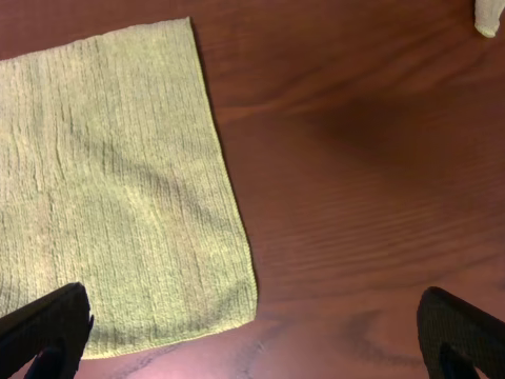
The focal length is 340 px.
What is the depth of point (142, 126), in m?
0.321
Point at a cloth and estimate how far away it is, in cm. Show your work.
Position in the image: (75, 180)
Opposite edges: (27, 55), (101, 357)
Span in pixels = √((101 − 27)² + (357 − 55)²) = 311 px
Real span ≈ 30.3 cm
Depth = focal length × real span ÷ span in pixels = 340 × 30.3 ÷ 311 = 33.1 cm
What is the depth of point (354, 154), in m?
0.300
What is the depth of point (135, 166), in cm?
31.5
